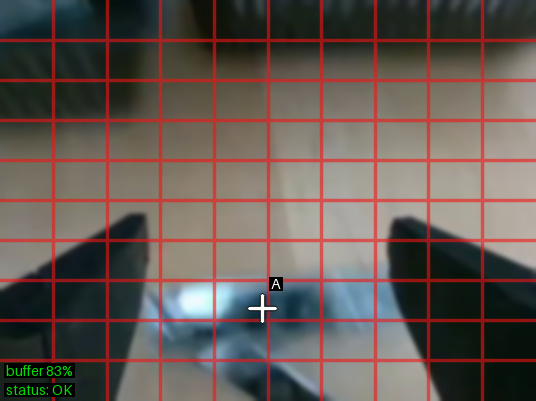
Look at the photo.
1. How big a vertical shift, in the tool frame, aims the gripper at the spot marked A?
down: 3 cm
